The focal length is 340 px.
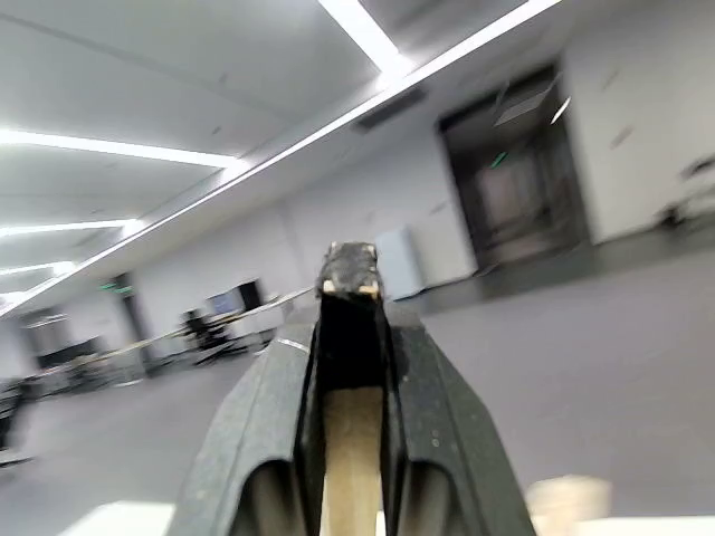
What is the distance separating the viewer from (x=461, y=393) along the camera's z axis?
66 mm

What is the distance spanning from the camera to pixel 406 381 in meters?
0.066

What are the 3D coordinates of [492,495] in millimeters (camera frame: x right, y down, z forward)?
(23, 35, 57)

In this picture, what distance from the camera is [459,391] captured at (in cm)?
6.6

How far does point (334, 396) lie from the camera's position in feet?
0.253

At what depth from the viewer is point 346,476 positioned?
0.274 ft

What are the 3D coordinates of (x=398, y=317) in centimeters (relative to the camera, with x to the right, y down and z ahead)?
(1.0, 0.7, 8.2)

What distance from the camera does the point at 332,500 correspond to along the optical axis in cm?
8.6

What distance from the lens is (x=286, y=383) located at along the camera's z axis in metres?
0.066

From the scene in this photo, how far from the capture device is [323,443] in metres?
0.078

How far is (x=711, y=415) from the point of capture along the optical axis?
3.933 ft
